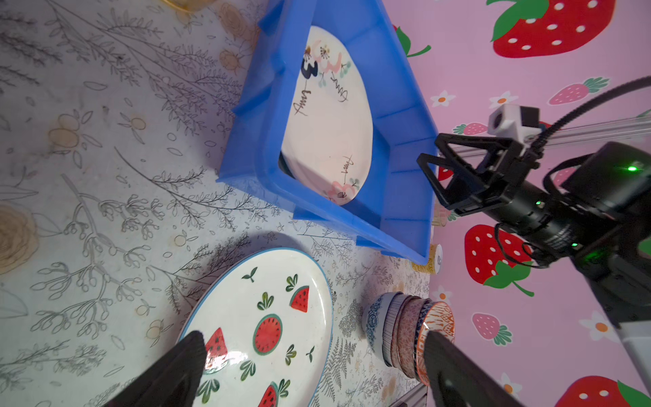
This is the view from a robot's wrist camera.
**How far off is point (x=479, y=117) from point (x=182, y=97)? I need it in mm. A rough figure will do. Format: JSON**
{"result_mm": 799}

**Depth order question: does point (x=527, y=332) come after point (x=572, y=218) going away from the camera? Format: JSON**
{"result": true}

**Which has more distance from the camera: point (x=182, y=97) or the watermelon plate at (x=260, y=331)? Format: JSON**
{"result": "watermelon plate at (x=260, y=331)"}

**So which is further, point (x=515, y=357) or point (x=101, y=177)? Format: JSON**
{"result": "point (x=515, y=357)"}

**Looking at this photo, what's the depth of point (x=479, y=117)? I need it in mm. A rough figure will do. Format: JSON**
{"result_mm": 686}

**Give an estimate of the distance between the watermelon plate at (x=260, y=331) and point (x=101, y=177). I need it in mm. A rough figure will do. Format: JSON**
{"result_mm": 193}

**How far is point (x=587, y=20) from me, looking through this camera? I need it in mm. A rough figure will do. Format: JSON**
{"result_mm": 419}

